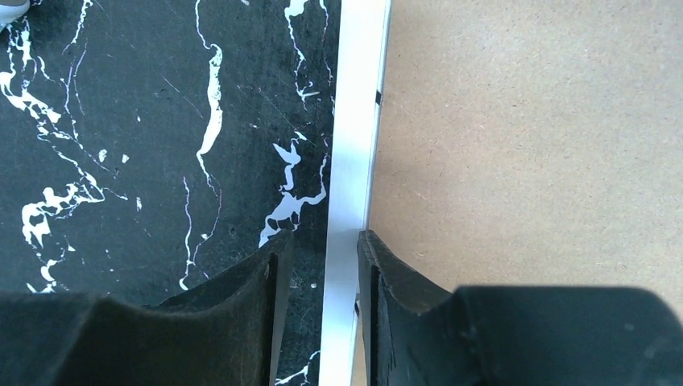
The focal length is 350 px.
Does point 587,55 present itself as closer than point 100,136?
Yes

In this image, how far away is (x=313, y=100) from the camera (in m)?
0.147

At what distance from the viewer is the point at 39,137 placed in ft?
0.558

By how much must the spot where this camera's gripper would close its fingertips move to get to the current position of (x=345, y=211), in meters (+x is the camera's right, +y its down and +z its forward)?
(0.009, -0.011, 0.011)

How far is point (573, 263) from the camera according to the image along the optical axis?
0.490 ft

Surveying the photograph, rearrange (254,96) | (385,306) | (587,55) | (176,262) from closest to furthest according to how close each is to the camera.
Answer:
1. (385,306)
2. (587,55)
3. (254,96)
4. (176,262)

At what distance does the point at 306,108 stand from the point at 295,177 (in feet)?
0.104

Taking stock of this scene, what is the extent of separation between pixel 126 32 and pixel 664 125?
21.5cm

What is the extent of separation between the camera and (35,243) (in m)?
0.195

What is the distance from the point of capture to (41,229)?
191 mm

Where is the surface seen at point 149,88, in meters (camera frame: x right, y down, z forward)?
(-0.086, -0.048, 0.154)

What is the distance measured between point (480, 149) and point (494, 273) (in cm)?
5.8

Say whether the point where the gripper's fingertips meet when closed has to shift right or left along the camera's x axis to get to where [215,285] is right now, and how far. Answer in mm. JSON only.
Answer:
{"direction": "left", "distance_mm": 24}

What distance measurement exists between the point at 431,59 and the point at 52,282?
0.791 feet

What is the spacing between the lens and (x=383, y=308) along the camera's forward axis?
3.00 inches

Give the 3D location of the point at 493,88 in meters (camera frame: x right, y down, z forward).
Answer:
(0.057, -0.041, 0.131)

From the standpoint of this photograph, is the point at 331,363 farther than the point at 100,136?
Yes

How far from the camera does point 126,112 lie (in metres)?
0.159

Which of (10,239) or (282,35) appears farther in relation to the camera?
(10,239)

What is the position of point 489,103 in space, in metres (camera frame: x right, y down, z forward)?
(0.056, -0.036, 0.133)

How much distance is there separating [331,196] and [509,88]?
0.276 ft

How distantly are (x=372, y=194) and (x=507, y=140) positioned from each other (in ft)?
0.193

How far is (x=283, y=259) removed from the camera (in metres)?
0.130

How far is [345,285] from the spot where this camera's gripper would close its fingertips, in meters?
0.039

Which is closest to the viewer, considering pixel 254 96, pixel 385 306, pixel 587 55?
pixel 385 306

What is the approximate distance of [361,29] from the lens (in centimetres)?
13.1

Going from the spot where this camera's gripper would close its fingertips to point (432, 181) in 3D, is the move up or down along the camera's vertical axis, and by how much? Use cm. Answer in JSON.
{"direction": "up", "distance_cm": 2.4}
